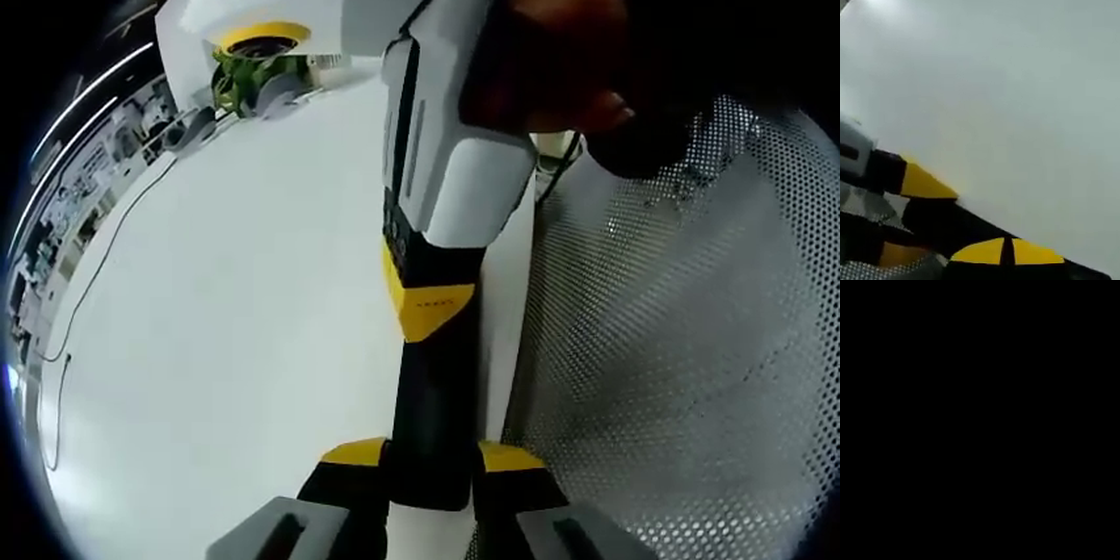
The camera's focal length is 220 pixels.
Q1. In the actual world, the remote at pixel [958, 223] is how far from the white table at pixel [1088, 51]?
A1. 16.1 cm

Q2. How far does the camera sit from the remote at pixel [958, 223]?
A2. 14.3 cm

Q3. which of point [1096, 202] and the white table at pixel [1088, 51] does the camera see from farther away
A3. The white table at pixel [1088, 51]

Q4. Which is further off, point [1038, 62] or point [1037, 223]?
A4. Point [1038, 62]

